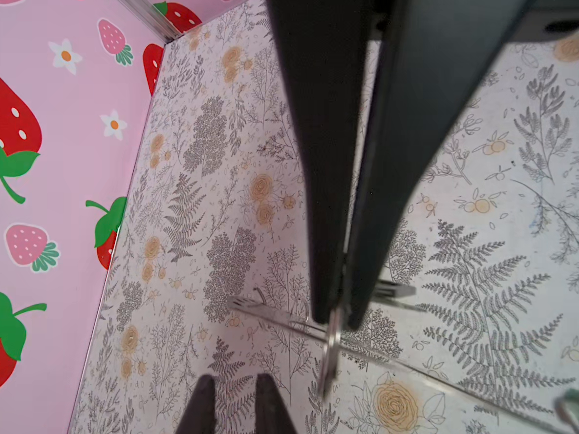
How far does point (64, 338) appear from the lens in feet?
1.841

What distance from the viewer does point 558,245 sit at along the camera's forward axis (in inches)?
12.36

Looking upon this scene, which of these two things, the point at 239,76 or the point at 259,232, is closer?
the point at 259,232

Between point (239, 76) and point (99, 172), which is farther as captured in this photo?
point (99, 172)

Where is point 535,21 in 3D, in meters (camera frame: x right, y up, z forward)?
(0.059, 0.045, 0.090)

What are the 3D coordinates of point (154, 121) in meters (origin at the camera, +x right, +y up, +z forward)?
(-0.303, 0.198, 0.680)

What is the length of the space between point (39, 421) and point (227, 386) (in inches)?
15.58

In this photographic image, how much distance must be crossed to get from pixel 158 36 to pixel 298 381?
0.792 m

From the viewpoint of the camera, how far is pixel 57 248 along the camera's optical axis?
21.77 inches

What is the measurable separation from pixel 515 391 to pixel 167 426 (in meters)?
0.401

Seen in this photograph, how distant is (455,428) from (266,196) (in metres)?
0.308

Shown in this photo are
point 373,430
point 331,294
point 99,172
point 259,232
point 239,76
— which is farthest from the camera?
point 99,172

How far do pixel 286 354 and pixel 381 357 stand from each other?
10.6 cm

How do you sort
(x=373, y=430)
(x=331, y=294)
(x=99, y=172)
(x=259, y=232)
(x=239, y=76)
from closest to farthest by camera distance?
(x=331, y=294)
(x=373, y=430)
(x=259, y=232)
(x=239, y=76)
(x=99, y=172)

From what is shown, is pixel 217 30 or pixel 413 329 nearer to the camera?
pixel 413 329

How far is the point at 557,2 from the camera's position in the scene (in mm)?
84

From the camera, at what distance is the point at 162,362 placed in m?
0.479

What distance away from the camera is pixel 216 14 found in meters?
0.743

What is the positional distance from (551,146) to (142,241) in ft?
1.887

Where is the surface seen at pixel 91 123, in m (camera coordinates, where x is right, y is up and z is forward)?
(-0.412, 0.180, 0.613)

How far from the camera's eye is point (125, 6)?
68.9 cm

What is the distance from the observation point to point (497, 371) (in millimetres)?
308

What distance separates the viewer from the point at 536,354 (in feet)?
0.986
